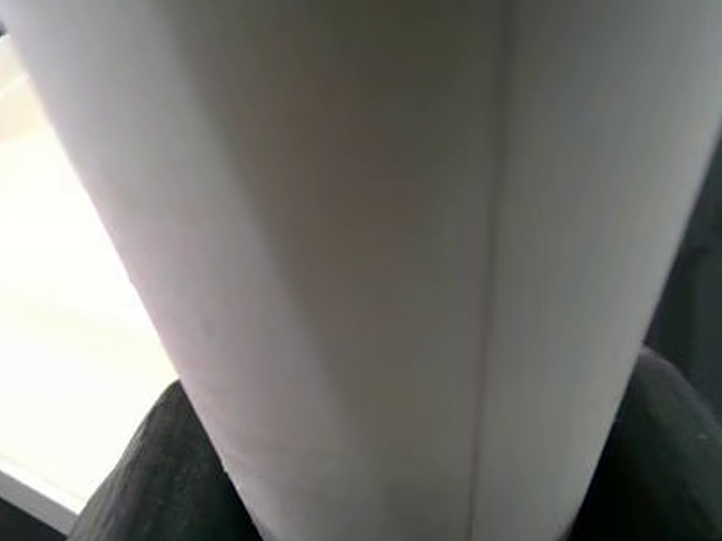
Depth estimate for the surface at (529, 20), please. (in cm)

4.3

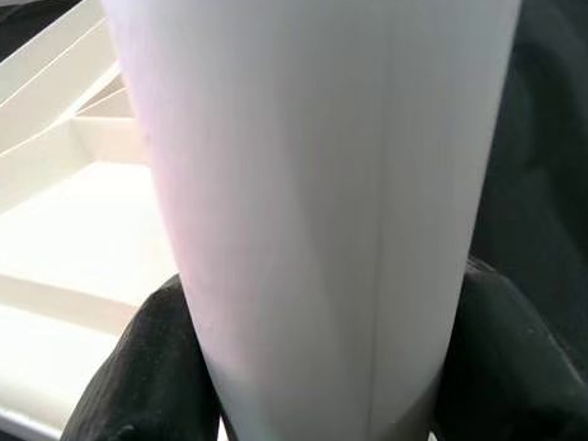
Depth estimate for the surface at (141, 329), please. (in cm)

6.6

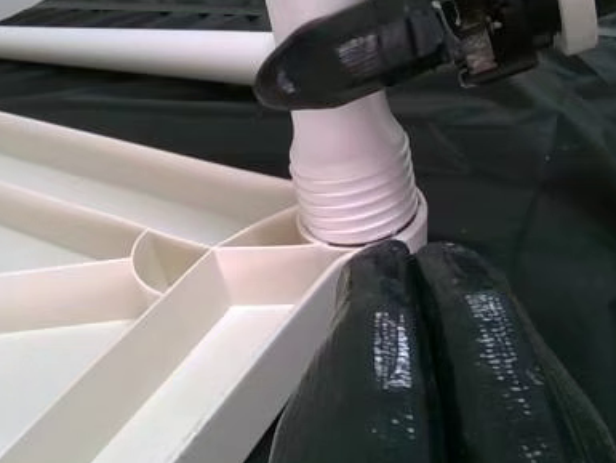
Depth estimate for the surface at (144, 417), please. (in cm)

21.0

